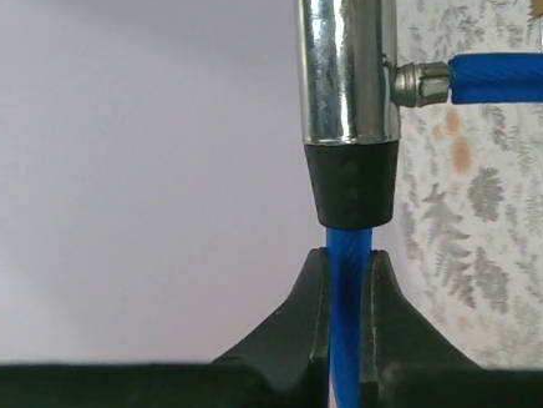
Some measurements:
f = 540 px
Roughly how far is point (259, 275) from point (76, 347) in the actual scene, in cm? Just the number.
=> 22.2
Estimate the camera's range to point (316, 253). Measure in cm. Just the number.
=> 13.8
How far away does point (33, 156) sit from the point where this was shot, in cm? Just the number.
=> 69.2
